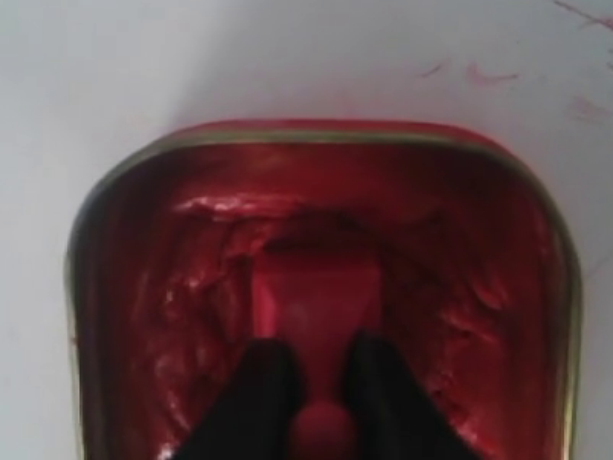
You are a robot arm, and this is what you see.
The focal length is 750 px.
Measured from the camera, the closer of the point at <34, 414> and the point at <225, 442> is the point at <225, 442>.
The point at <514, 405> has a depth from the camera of 14.2cm.
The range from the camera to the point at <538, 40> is 13.0cm.
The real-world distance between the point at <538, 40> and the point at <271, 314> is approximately 6.6cm.
